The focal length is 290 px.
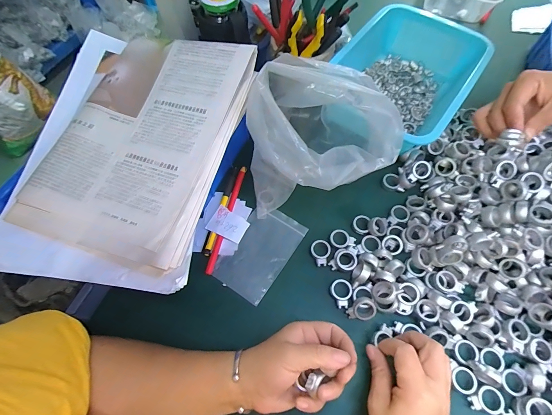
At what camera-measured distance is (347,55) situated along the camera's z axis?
479 mm

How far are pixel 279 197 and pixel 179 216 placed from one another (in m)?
0.160

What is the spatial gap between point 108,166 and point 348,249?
0.311 meters

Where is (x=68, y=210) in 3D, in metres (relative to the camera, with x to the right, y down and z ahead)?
(-0.233, 0.003, 0.329)

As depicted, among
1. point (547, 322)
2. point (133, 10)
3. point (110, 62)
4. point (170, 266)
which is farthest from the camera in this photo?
point (133, 10)

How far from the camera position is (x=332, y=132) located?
1.364 ft

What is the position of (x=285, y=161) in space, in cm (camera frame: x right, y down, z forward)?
(1.1, -5.0, 31.7)

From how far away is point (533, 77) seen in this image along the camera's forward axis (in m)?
0.312

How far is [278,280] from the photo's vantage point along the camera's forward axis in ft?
1.242

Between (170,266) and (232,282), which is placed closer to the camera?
(170,266)

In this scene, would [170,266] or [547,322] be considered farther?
[547,322]

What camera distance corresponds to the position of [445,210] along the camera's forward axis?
1.266 ft

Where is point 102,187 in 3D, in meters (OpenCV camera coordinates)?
(-0.198, -0.022, 0.333)

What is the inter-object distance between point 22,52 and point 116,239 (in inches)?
87.63

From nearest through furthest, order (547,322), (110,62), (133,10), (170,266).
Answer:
1. (170,266)
2. (547,322)
3. (110,62)
4. (133,10)

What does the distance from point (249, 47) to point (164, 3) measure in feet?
0.458

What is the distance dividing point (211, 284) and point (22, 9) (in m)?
2.002

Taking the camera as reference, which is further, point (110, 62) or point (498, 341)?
point (110, 62)

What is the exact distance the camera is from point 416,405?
0.836ft

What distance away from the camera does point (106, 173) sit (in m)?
0.339

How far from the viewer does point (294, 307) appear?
36.7 centimetres

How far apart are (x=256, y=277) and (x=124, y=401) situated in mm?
183

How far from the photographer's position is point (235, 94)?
339 millimetres
